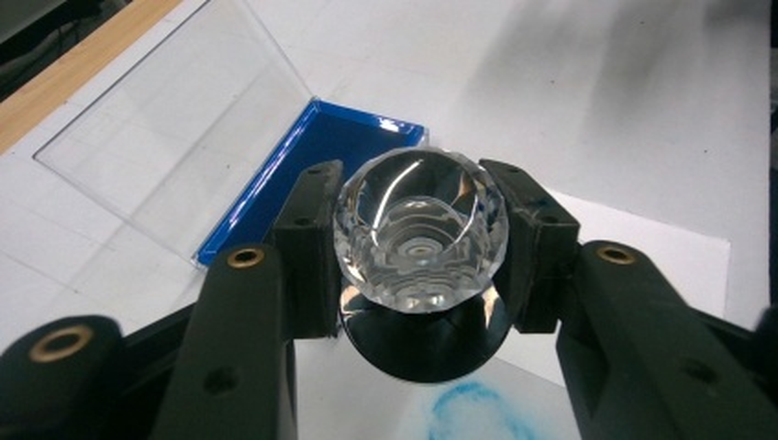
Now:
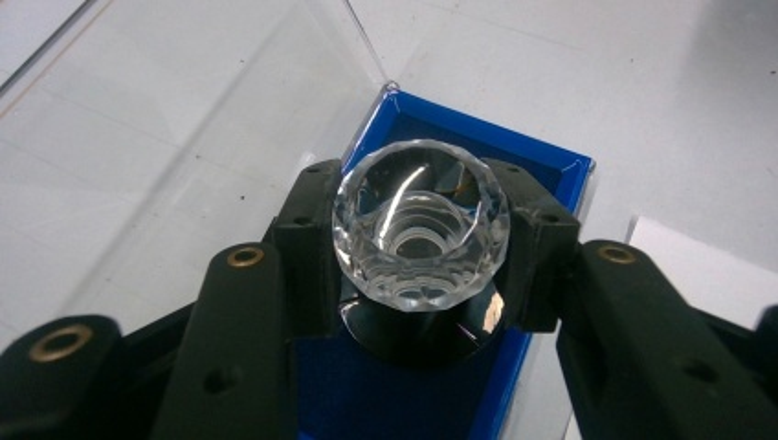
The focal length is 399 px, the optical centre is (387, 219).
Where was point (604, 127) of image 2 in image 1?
[447, 117]
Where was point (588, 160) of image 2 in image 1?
[421, 128]
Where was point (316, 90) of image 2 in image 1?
[277, 108]
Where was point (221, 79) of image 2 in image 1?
[221, 106]
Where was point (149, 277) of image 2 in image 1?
[170, 210]
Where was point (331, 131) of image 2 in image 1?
[283, 129]
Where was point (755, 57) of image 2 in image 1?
[543, 75]
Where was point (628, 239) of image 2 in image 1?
hidden
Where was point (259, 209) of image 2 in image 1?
[237, 172]
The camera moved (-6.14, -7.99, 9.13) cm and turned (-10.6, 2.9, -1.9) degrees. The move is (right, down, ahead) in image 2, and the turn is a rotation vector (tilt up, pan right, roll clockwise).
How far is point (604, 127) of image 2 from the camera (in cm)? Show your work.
Same point in image 1: (447, 117)
Lens distortion: small
Without the rotation = (447, 117) rotated by (10.6, -2.9, 1.9) degrees = (435, 36)
Parallax in x = 435 - 604 = -169 px
Pixels from centre = 435 - 387 = 48 px
Depth = (focal length * move right - pixels from centre * move ahead) / parallax = (399 * (-6.14) - 48 * 9.13) / (-169) = (-2449.86 - 438.24) / (-169) = -2888.1 / (-169) = 17.1 cm
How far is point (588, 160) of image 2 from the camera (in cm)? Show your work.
Same point in image 1: (421, 128)
Lens distortion: small
Without the rotation = (421, 128) rotated by (10.6, -2.9, 1.9) degrees = (407, 47)
Parallax in x = 407 - 588 = -181 px
Pixels from centre = 407 - 387 = 20 px
Depth = (focal length * move right - pixels from centre * move ahead) / parallax = (399 * (-6.14) - 20 * 9.13) / (-181) = (-2449.86 - 182.6) / (-181) = -2632.46 / (-181) = 14.5 cm
